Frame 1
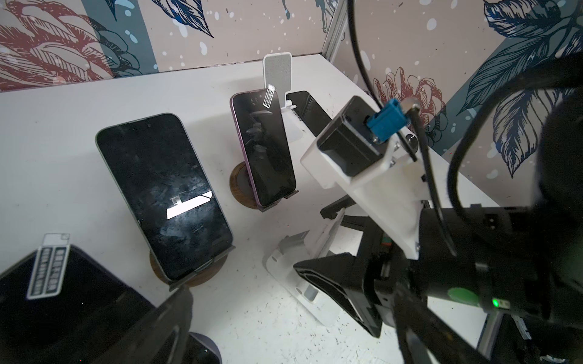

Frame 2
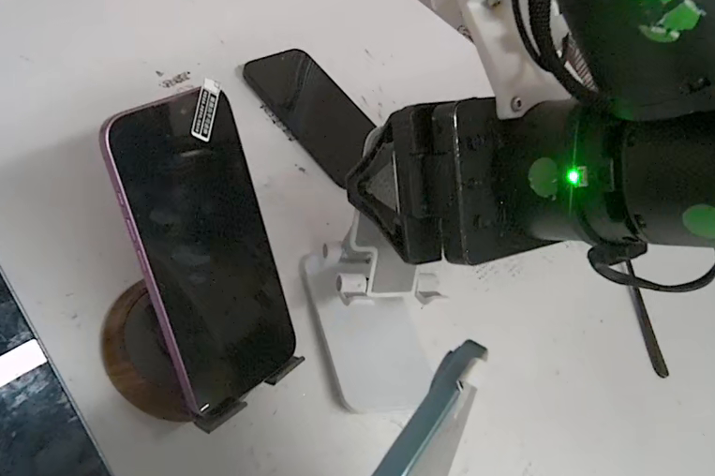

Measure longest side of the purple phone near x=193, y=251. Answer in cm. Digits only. 15.0
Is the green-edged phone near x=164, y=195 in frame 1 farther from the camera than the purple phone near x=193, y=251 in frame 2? no
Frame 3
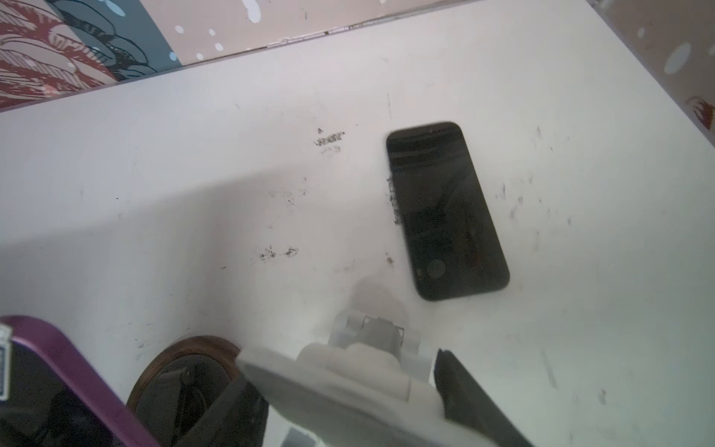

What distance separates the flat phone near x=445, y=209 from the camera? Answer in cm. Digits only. 21.3
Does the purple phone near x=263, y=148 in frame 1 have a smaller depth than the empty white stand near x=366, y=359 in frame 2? yes
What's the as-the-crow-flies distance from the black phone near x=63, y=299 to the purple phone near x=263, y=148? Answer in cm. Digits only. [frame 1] 21.7
